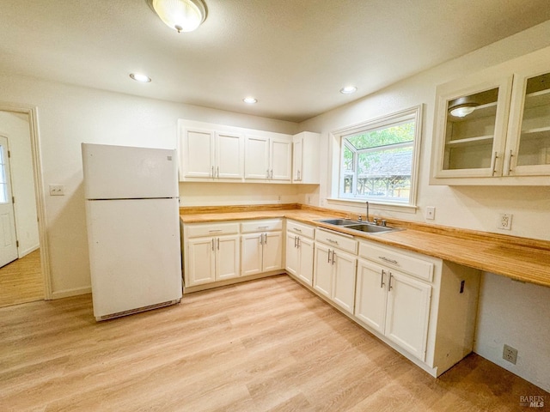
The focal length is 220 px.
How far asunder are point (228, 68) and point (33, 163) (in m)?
2.26

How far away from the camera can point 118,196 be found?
2113 mm

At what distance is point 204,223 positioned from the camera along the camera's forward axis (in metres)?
2.65

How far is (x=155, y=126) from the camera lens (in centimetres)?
284

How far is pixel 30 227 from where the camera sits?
4.04 meters

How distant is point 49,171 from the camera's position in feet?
7.91

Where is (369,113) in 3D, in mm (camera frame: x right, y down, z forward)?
(1100, -1080, 2617)

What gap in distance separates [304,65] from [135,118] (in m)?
2.11

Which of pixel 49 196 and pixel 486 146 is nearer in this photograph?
pixel 486 146

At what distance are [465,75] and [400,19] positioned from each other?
0.66 metres

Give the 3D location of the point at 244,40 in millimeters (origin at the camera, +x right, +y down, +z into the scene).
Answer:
(-226, -1226, 1659)

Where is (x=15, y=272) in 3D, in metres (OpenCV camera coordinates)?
(-3.65, 0.94, 3.15)

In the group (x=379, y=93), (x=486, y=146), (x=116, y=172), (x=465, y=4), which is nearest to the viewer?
(x=465, y=4)

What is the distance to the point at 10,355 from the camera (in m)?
1.69

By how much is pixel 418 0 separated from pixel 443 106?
74cm

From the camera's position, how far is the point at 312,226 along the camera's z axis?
8.51ft

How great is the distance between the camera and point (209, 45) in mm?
1722

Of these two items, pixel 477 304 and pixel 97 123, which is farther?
pixel 97 123

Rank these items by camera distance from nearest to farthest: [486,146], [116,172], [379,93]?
[486,146] → [116,172] → [379,93]

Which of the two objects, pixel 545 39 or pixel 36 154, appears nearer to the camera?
pixel 545 39

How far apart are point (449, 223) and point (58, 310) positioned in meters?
3.84

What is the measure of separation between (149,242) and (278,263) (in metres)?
1.65

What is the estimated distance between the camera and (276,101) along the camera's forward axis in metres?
2.87
